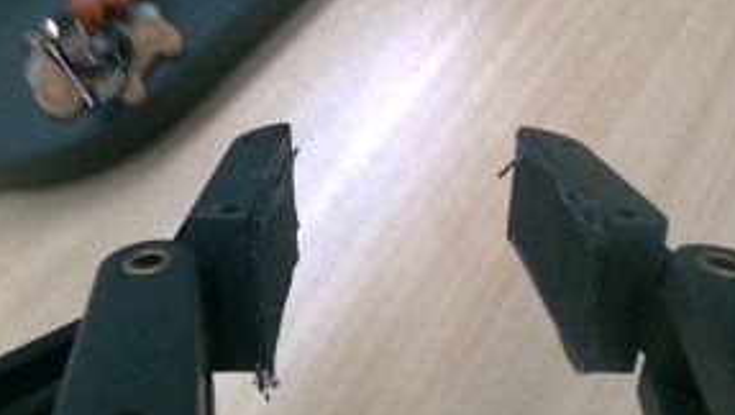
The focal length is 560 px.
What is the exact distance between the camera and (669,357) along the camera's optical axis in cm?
7.5

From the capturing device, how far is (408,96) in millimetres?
215

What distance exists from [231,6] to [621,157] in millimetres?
166

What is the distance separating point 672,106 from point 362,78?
4.91 inches

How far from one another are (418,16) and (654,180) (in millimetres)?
113

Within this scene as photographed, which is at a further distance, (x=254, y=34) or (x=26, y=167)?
(x=254, y=34)

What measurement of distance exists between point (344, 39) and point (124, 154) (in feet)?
0.311

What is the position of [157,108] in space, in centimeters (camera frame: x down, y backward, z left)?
(-3.4, -19.0, 7.3)

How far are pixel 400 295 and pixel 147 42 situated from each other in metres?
0.136

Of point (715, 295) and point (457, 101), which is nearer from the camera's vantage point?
point (715, 295)

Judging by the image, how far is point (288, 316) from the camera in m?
0.189

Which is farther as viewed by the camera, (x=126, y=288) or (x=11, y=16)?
(x=11, y=16)

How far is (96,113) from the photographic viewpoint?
206mm

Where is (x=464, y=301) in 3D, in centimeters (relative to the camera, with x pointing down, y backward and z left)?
(3.2, -19.3, -3.3)

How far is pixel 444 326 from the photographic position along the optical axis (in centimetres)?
19.0

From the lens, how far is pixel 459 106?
215 mm

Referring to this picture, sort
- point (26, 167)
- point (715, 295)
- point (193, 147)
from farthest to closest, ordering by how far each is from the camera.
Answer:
point (193, 147) → point (26, 167) → point (715, 295)

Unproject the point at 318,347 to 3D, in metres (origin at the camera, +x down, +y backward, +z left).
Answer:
(0.046, -0.187, 0.016)

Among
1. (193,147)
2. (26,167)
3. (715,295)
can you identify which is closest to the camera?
(715,295)

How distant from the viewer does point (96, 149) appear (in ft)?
0.606

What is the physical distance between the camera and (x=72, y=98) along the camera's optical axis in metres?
0.204

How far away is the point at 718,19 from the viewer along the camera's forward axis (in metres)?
0.234

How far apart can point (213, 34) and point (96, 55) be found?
0.165 ft
